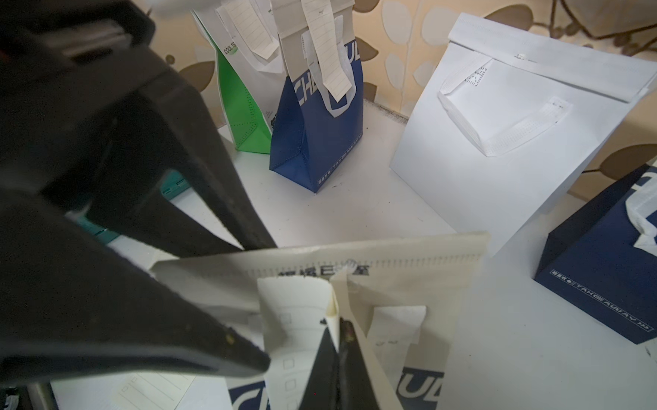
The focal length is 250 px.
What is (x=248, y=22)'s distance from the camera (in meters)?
0.421

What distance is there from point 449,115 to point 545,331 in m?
0.301

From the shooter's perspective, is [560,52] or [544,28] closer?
[560,52]

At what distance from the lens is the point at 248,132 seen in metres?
0.508

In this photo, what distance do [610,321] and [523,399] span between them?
16.1cm

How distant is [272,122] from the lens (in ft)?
1.497

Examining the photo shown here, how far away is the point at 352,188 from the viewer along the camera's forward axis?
18.79 inches

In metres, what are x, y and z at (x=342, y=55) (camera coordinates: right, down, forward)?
(0.023, -0.226, 0.397)

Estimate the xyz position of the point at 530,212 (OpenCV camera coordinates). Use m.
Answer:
(0.259, 0.008, 0.317)

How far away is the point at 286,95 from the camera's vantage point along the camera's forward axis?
0.338 m

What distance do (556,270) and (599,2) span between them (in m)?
0.353

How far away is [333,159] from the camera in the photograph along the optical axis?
1.532ft

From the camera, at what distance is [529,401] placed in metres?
0.282

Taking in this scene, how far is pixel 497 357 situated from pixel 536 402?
4.9 cm

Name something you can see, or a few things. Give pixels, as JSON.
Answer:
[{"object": "cream receipt", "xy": [299, 307]}]

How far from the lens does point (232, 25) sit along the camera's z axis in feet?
1.297

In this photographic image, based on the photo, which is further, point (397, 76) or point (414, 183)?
point (397, 76)
